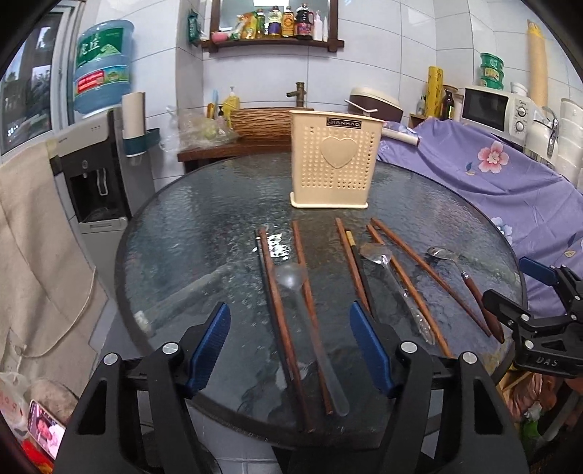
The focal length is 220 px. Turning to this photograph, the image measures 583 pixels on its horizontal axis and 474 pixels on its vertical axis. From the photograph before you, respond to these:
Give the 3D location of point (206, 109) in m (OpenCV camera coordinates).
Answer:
(-0.484, -0.773, 1.033)

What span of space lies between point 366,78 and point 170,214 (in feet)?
4.344

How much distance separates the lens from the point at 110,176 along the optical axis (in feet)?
1.886

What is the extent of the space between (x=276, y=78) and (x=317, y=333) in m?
1.291

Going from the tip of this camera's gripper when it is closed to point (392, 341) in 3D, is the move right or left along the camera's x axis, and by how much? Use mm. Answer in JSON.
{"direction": "right", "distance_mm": 41}

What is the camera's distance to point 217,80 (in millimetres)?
950

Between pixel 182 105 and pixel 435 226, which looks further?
pixel 182 105

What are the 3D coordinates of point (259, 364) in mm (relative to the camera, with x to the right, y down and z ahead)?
(-24, 92, 155)

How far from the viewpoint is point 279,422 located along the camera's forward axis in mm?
117

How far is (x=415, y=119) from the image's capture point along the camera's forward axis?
110.5 centimetres

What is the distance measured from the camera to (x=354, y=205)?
0.368 m

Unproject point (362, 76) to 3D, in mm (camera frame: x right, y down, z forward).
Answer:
(419, -1002, 996)

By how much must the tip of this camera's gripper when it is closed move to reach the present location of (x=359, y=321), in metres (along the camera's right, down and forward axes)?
(0.033, 0.002, -0.030)

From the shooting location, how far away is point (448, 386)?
5.6 centimetres

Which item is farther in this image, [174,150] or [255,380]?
[174,150]

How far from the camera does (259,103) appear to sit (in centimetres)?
106.7

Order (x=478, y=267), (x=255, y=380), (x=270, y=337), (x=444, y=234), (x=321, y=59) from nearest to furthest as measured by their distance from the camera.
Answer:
(x=255, y=380), (x=270, y=337), (x=478, y=267), (x=444, y=234), (x=321, y=59)

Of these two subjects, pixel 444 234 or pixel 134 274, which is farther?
pixel 444 234

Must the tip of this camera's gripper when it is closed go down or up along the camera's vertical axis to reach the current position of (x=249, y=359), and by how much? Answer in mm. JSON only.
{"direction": "down", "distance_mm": 55}

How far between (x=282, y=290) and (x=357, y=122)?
255 mm

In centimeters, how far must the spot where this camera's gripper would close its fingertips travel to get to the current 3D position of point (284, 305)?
7.5

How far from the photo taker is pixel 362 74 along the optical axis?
99.2cm

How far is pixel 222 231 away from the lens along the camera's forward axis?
305 millimetres

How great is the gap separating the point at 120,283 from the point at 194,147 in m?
0.765

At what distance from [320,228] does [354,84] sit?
47.77 inches

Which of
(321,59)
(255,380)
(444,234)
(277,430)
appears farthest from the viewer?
(321,59)

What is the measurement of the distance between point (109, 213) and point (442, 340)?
103.3 centimetres
